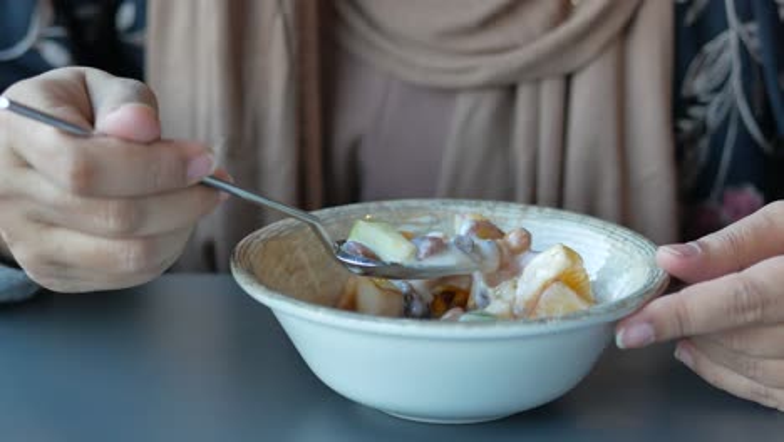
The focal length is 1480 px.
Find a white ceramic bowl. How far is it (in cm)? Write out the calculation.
Location: (446, 347)
Endpoints: (245, 290), (657, 293)
Size in the image = √((657 - 245)² + (293 - 290)²) = 412 px
Actual size ≈ 16.5 cm
Distance = focal length × actual size / size in the image = 1480 × 16.5 / 412 = 59.3 cm
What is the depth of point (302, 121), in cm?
85.1
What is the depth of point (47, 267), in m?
0.643
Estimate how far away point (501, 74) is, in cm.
83.0
